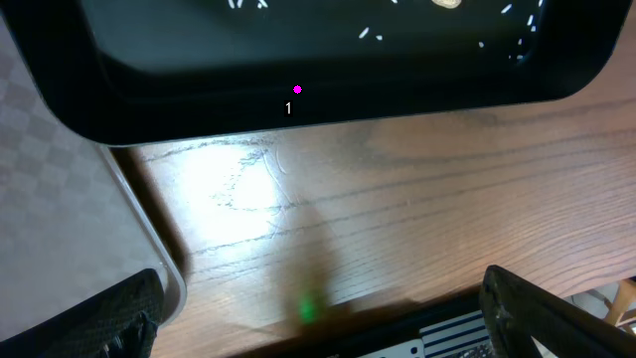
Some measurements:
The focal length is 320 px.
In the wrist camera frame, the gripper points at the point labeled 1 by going up.
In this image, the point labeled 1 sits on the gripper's left.
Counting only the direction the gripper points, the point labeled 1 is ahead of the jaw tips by 119 millimeters.
